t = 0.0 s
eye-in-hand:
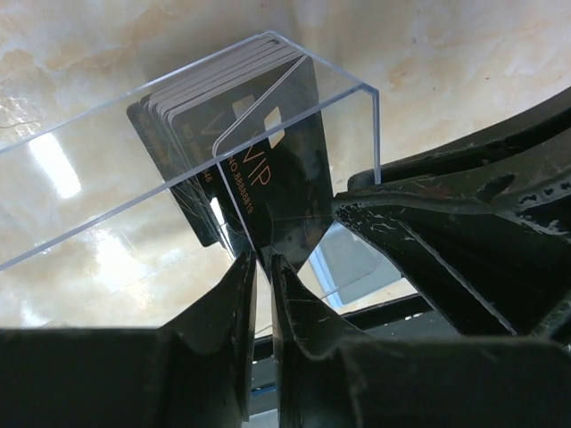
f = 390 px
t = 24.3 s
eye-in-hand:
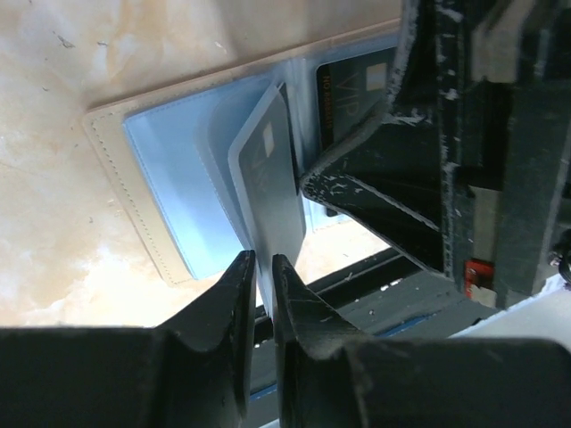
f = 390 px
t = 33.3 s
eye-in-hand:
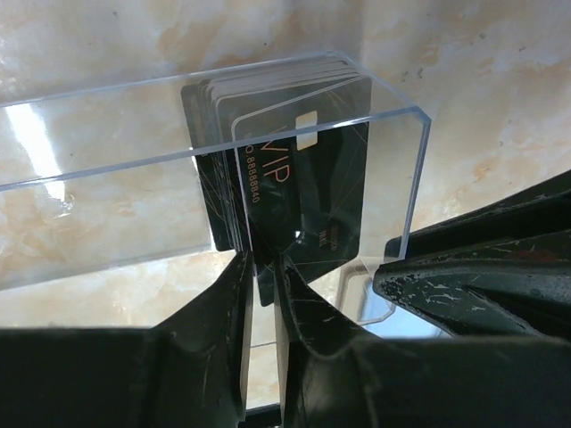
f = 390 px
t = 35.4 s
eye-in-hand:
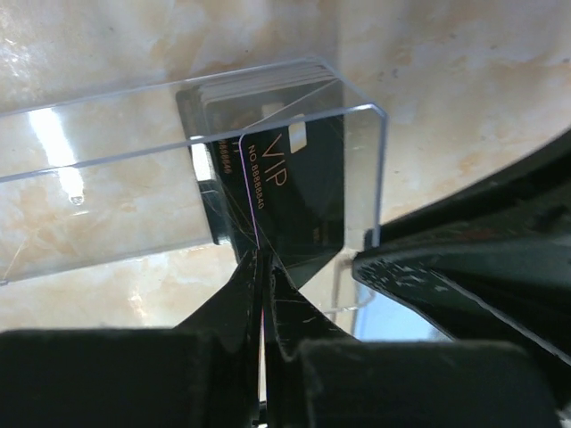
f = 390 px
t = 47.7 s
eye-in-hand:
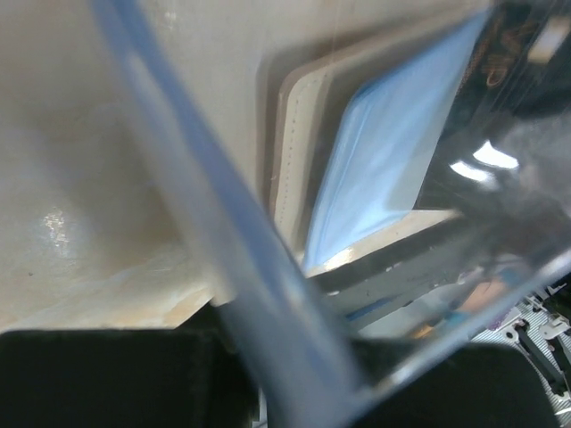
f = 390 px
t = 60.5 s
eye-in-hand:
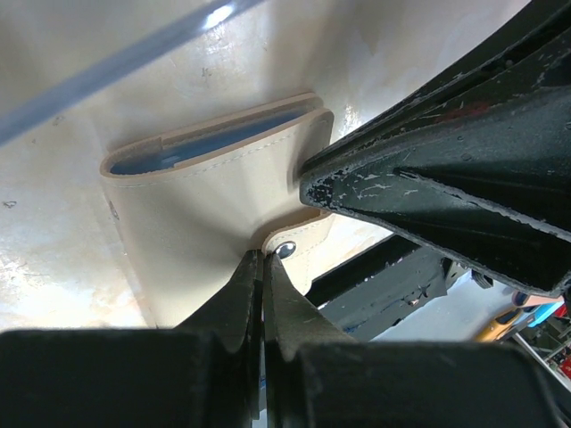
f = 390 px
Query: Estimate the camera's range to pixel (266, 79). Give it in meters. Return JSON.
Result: {"value_m": 0.121}
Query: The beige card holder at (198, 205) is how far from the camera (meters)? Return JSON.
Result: {"value_m": 0.114}
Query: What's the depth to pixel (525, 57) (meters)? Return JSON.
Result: {"value_m": 0.094}
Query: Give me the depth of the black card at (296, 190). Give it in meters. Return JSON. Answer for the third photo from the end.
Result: {"value_m": 0.163}
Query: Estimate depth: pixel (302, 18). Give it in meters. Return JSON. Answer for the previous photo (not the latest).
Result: {"value_m": 0.079}
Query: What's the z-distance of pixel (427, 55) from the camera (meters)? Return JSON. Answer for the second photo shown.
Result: {"value_m": 0.094}
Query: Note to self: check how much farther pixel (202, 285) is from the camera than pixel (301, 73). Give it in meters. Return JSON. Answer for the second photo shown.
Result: {"value_m": 0.059}
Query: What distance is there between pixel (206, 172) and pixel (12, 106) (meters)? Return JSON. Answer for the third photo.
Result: {"value_m": 0.076}
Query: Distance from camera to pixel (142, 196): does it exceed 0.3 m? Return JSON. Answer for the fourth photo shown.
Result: {"value": false}
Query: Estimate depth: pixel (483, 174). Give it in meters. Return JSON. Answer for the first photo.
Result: {"value_m": 0.097}
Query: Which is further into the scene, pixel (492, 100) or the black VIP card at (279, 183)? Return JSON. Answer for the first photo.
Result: {"value": "pixel (492, 100)"}
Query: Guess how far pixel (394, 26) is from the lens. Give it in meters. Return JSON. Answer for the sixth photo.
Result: {"value_m": 0.135}
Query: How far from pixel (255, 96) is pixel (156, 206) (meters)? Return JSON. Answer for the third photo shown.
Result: {"value_m": 0.077}
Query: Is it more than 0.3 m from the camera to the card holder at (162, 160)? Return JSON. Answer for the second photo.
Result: {"value": false}
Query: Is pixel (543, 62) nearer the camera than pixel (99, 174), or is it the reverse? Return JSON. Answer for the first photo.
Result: {"value": "pixel (99, 174)"}
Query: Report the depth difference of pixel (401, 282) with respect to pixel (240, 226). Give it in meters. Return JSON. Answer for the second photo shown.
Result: {"value_m": 0.153}
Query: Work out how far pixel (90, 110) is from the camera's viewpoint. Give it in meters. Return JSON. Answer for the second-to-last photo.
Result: {"value_m": 0.068}
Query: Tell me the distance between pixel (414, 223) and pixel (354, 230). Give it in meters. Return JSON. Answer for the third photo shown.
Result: {"value_m": 0.078}
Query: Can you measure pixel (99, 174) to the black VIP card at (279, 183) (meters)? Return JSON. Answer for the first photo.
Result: {"value_m": 0.092}
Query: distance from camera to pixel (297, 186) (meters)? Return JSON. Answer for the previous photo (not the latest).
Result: {"value_m": 0.123}
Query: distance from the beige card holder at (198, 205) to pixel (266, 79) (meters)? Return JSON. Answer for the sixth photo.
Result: {"value_m": 0.045}
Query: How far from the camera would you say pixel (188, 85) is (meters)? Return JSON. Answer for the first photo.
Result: {"value_m": 0.136}
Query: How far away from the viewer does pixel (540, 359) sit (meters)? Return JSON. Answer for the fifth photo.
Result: {"value_m": 1.257}
